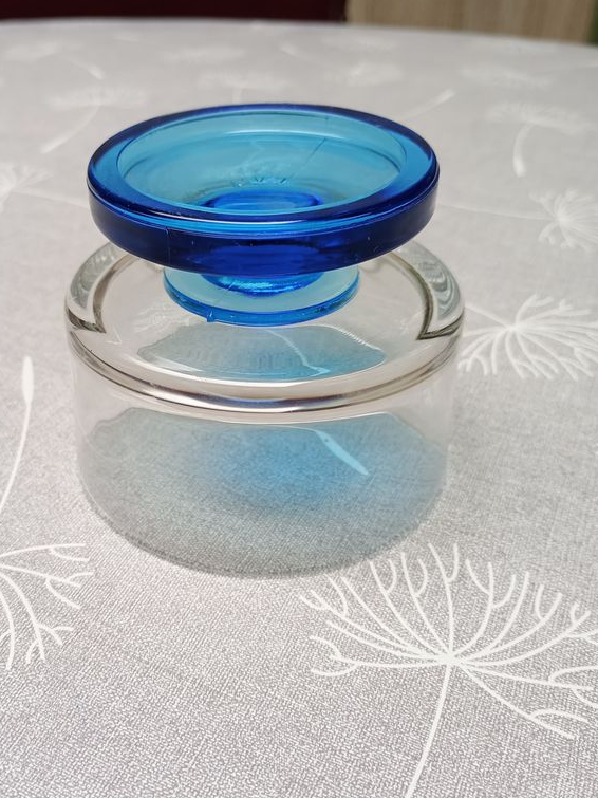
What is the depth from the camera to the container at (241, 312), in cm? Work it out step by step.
Opposite edges: (265, 102), (265, 577)
True size across the line of sight: about 11.3 cm
Apparent size = 577 - 102 = 475 px
Focal length: about 800 px
Distance from the camera = focal length * true size / apparent size = 800 * 11.3 / 475 = 19.0 cm
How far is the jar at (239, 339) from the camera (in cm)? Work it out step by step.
Opposite edges: (263, 102), (263, 577)
True size across the line of sight: about 11.3 cm
Apparent size = 577 - 102 = 475 px
Distance from the camera = focal length * true size / apparent size = 800 * 11.3 / 475 = 19.0 cm
